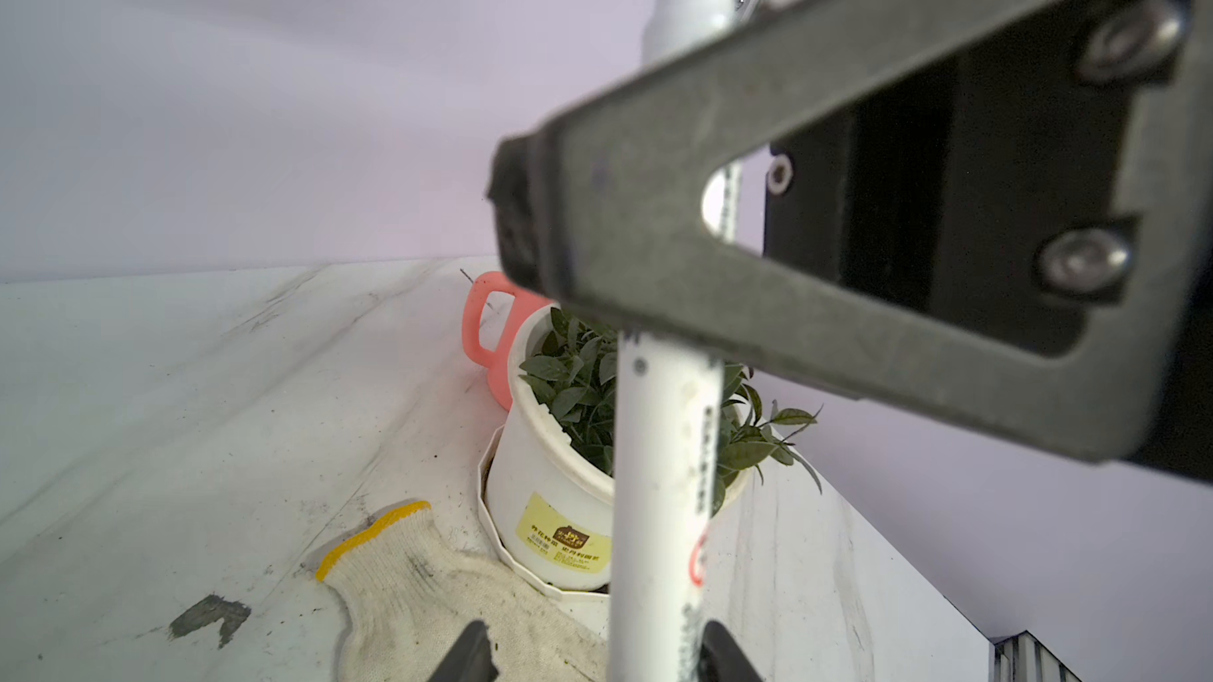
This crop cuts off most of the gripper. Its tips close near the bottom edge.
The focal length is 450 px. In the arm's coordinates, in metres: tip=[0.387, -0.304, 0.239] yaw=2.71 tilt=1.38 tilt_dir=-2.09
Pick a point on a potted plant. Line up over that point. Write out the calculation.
Potted plant: pixel (547, 491)
Where the gripper would land: (596, 652)
Error right in the picture ~ 0.016 m (measured parallel to the ground, though from here the point appears left of the landing spot)
Error up in the picture ~ 0.130 m
Picture right, in the arm's axes = (cos(yaw), sin(yaw)) = (cos(2.71), sin(2.71)) = (-0.908, 0.418)
Picture up, in the arm's axes = (-sin(yaw), cos(yaw)) = (-0.418, -0.908)
Move = error right * picture right + error up * picture up = 0.016 * (-0.908, 0.418) + 0.130 * (-0.418, -0.908) = (-0.069, -0.111) m
New position = tip + move = (0.387, -0.304) + (-0.069, -0.111) = (0.318, -0.415) m
Length of the move = sqrt((-0.069)**2 + (-0.111)**2) = 0.131 m
Lined up before the move (within 0.02 m)? 0.131 >= 0.02, so no
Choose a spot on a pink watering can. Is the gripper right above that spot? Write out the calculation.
Pink watering can: pixel (494, 361)
Where the gripper would land: (596, 652)
Error right in the picture ~ -0.030 m
Error up in the picture ~ 0.310 m
Picture right, in the arm's axes = (cos(yaw), sin(yaw)) = (cos(2.71), sin(2.71)) = (-0.908, 0.418)
Picture up, in the arm's axes = (-sin(yaw), cos(yaw)) = (-0.418, -0.908)
Move = error right * picture right + error up * picture up = -0.030 * (-0.908, 0.418) + 0.310 * (-0.418, -0.908) = (-0.102, -0.294) m
New position = tip + move = (0.387, -0.304) + (-0.102, -0.294) = (0.285, -0.598) m
Length of the move = sqrt((-0.102)**2 + (-0.294)**2) = 0.311 m
Lined up (within 0.02 m)? 0.311 >= 0.02, so no
